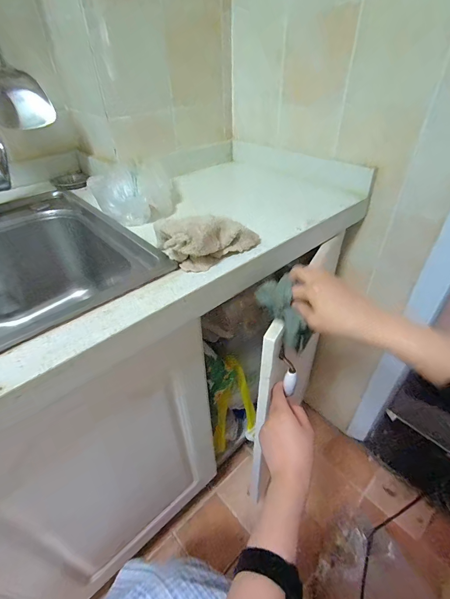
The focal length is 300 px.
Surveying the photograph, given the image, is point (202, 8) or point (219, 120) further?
point (219, 120)

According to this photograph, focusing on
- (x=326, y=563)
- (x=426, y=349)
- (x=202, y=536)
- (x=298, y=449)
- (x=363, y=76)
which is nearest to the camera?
(x=426, y=349)

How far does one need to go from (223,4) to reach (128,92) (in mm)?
282

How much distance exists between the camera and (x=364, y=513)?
2.695 ft

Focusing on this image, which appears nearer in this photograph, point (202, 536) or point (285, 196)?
point (285, 196)

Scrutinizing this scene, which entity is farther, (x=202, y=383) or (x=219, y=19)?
(x=219, y=19)

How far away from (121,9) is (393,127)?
0.52m

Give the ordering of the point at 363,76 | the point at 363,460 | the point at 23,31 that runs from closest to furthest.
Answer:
the point at 363,76 → the point at 23,31 → the point at 363,460

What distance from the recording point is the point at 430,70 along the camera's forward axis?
0.46 metres

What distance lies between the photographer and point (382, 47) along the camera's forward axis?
0.49 m

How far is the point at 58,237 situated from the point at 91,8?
1.294ft

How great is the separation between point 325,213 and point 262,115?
0.916ft

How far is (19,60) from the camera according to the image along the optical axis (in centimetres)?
62.7

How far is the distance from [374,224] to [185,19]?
1.842 ft

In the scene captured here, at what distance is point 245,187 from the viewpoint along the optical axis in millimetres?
689

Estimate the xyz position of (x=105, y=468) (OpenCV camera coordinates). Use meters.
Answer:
(-0.226, 0.321, 0.575)

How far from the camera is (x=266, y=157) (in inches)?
26.40

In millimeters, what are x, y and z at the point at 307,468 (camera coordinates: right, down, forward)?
(103, 211, 380)

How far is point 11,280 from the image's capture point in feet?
2.00

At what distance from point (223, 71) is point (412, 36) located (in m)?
0.40

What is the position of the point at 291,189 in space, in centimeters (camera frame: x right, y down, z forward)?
(14.4, -23.9, 65.6)

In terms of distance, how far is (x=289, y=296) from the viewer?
39.3 centimetres

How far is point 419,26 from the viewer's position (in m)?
0.45
